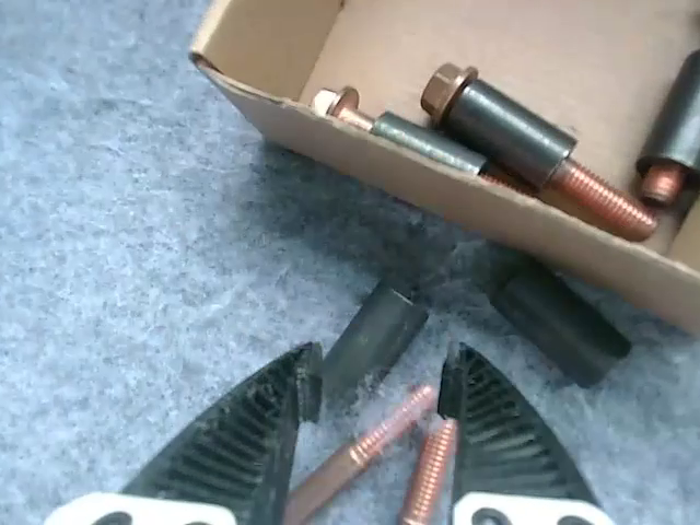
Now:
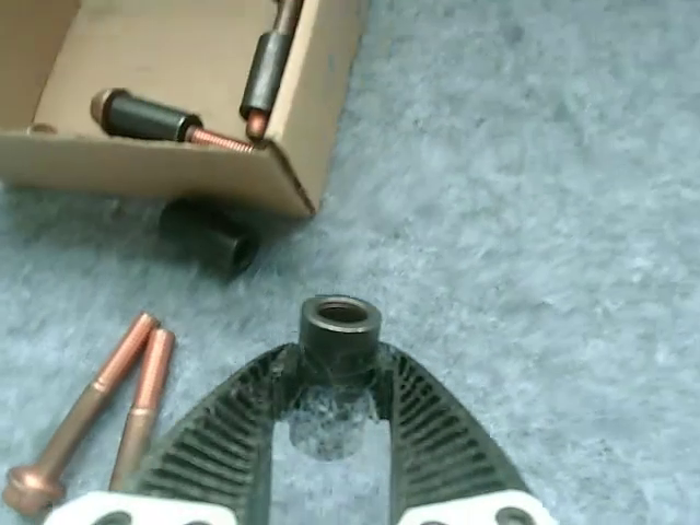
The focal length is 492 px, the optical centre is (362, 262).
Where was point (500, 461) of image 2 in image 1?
on the gripper
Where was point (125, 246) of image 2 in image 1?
[419, 282]
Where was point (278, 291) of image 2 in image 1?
[632, 424]
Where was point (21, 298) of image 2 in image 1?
[273, 304]
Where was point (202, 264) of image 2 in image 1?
[526, 345]
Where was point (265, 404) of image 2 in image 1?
on the gripper
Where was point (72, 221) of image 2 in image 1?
[351, 222]
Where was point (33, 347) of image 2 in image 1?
hidden
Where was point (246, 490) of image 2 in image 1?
on the gripper
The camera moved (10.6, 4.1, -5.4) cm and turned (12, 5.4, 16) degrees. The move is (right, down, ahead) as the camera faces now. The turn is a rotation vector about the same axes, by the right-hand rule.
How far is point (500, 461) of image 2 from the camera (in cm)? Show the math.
Same point in image 1: it moves with the camera, so can't triangulate
Depth ~ 8.4 cm
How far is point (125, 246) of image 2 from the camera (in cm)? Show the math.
Same point in image 1: (419, 282)
Lens distortion: small
Corrected for the turn = (419, 282) rotated by (-12, -5.4, -16) degrees = (392, 375)
Disparity in x = 392 - 125 = 267 px
Pixels from centre = 392 - 362 = 30 px
Depth = (focal length * move right - pixels from centre * move ahead) / disparity = (492 * 10.6 - 30 * (-5.4)) / 267 = (5215.2 - (-162)) / 267 = 5377.2 / 267 = 20.1 cm
